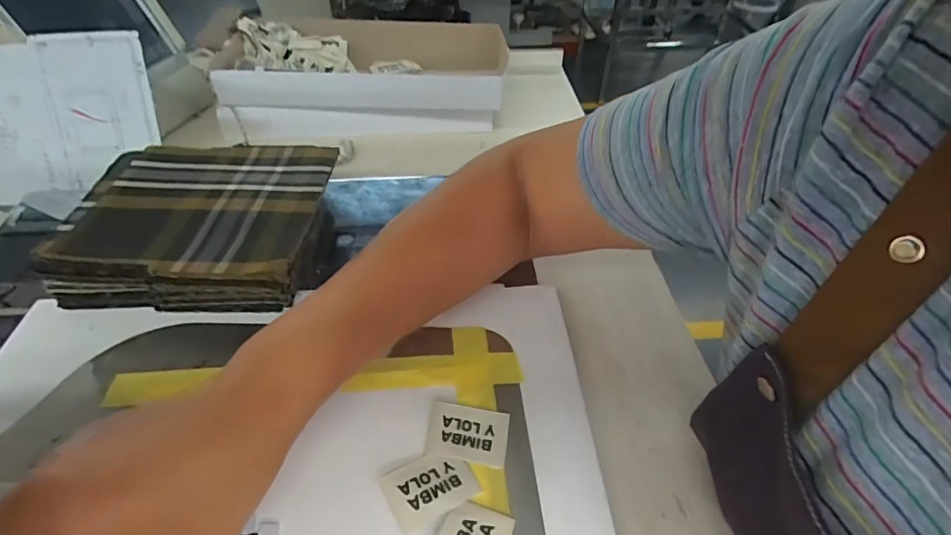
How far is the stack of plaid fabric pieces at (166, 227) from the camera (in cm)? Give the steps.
Opposite edges: (32, 256), (314, 256)
True size: about 22.5 cm
Apparent size = 314 - 32 = 282 px
Focal length: about 490 px
Distance from the camera = focal length * true size / apparent size = 490 * 22.5 / 282 = 39.1 cm
